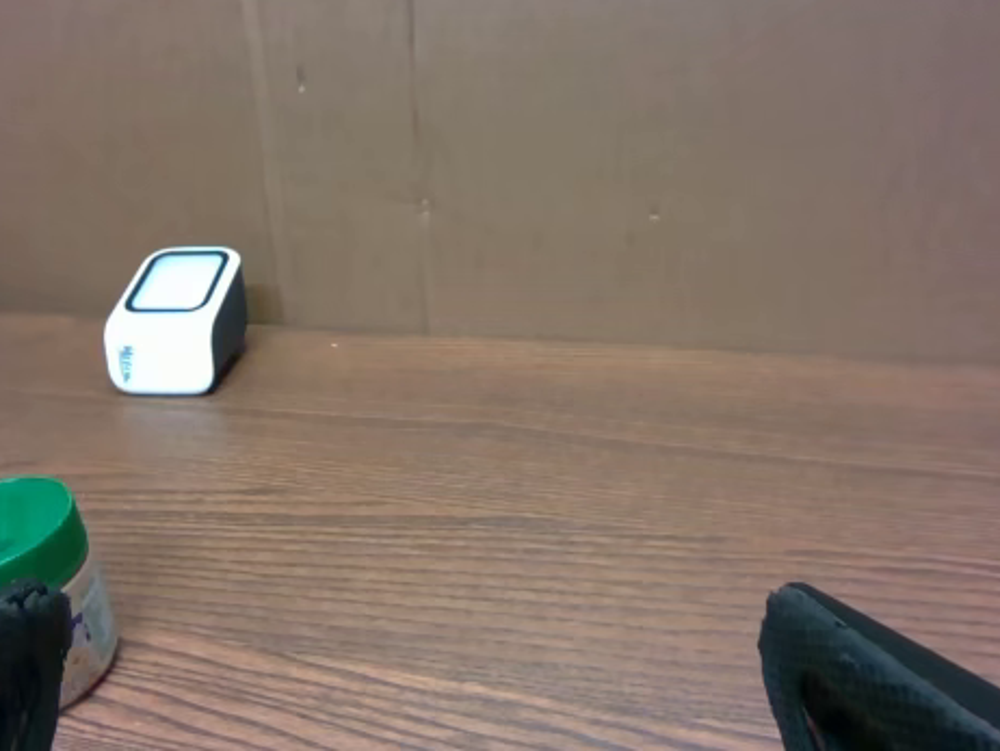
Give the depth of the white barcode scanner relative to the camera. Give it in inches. 22
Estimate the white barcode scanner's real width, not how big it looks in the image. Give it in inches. 4
